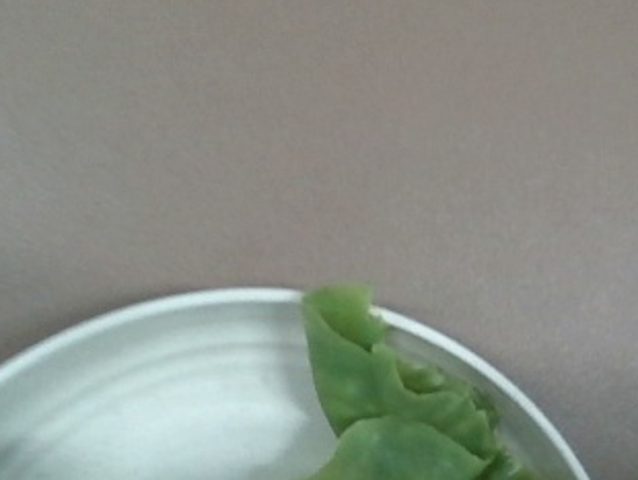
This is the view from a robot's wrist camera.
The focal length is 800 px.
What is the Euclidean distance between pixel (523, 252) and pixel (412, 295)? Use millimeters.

That's roughly 35 millimeters.

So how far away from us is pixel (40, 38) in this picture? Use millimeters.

Close to 219 millimeters.

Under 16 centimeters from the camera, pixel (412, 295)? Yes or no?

no

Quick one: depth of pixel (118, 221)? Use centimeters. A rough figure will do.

It's roughly 22 centimeters from the lens.

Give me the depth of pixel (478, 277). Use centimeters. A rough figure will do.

The depth is 22 centimeters.

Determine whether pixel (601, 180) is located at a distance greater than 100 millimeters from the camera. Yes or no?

yes

